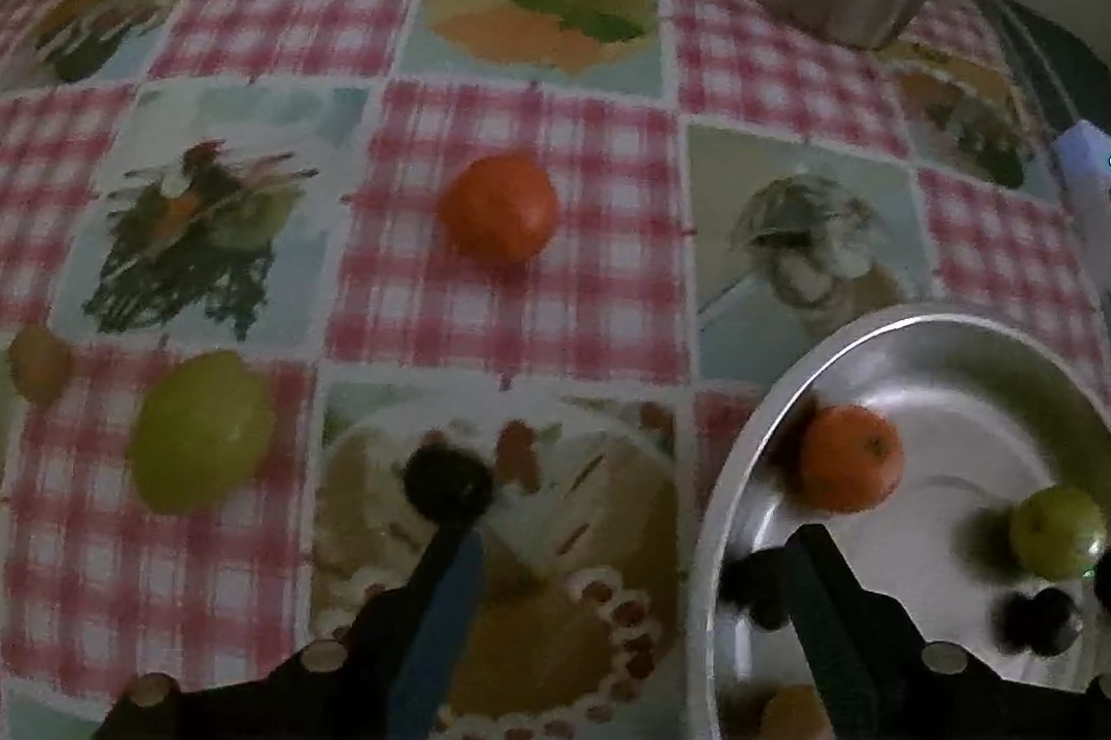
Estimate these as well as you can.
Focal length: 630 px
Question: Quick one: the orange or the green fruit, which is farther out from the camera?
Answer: orange

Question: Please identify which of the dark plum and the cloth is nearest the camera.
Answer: dark plum

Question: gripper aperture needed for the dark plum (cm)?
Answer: 2.6

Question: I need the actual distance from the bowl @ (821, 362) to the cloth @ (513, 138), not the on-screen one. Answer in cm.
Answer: 14.2

